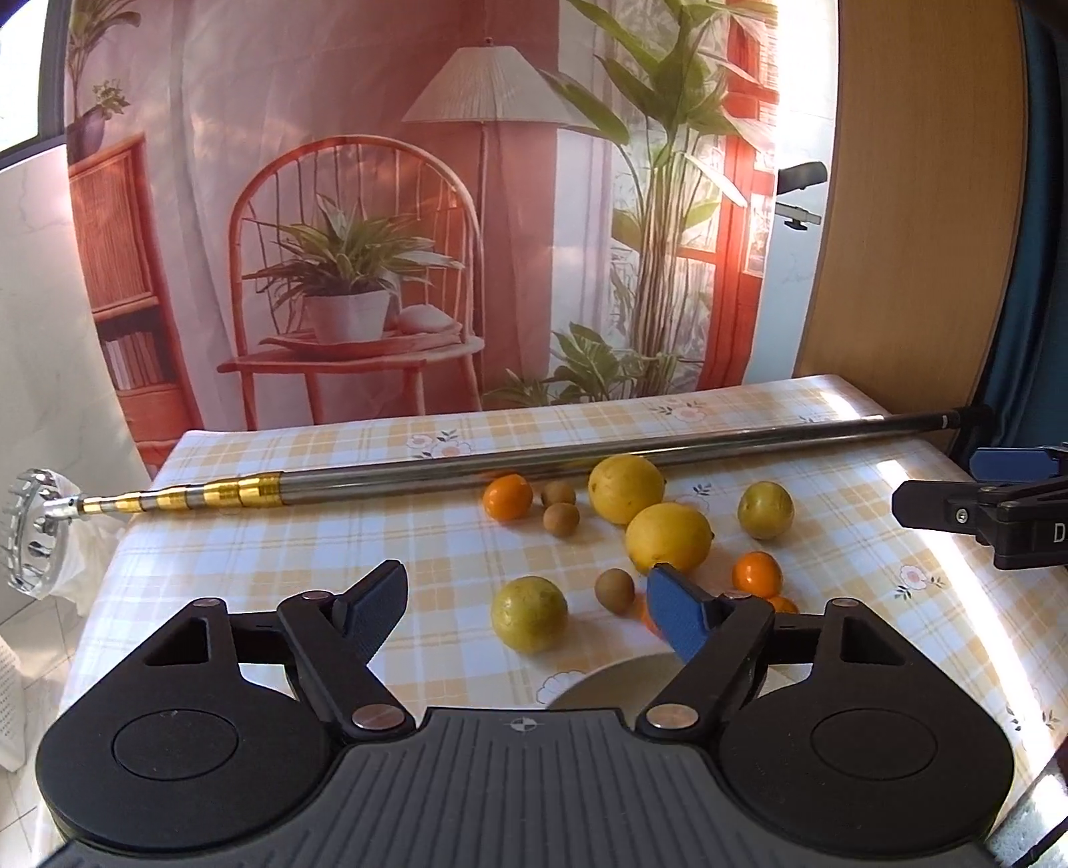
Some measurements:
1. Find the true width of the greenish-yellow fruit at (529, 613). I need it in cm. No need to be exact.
Something like 5 centimeters.
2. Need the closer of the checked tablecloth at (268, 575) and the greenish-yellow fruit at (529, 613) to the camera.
The greenish-yellow fruit is in front.
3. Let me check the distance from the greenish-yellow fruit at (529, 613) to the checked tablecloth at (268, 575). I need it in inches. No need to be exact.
It comes to 8 inches.
